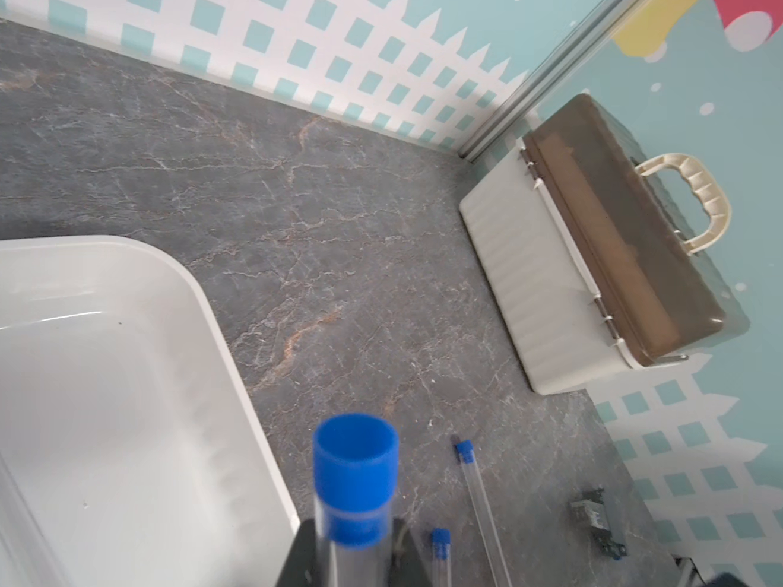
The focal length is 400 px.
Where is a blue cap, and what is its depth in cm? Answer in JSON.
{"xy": [354, 441], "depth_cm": 6.8}
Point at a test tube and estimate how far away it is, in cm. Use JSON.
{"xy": [465, 449], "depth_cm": 40.0}
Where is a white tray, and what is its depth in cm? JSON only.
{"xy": [61, 342], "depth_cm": 24.4}
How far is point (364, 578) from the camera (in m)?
0.07
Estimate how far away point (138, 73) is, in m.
0.38
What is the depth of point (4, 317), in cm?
22.0
